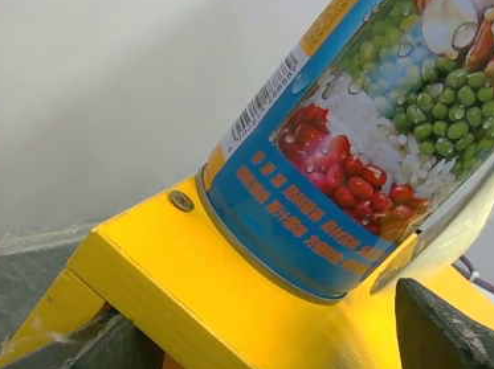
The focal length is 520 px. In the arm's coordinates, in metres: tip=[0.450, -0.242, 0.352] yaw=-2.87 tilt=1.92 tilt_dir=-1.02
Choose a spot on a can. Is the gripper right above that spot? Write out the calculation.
Can: pixel (478, 9)
Where the gripper would land: (279, 290)
Offset right in the image ~ -0.010 m (measured in the arm's xy plane; from this camera angle, the point appears right of the landing spot)
Offset up in the image ~ -0.003 m
Image right, in the arm's axes = (cos(yaw), sin(yaw)) = (cos(-2.87), sin(-2.87)) = (-0.963, -0.268)
Image up, in the arm's axes = (-sin(yaw), cos(yaw)) = (0.268, -0.963)
Move = offset right * image right + offset up * image up = -0.010 * (-0.963, -0.268) + (-0.003) * (0.268, -0.963) = (0.009, 0.006) m
Goal = tip + move = (0.450, -0.242) + (0.009, 0.006) = (0.459, -0.236) m
Length of the move = sqrt(0.009**2 + 0.006**2) = 0.011 m
Lined up (within 0.02 m)? 0.011 < 0.02, so yes
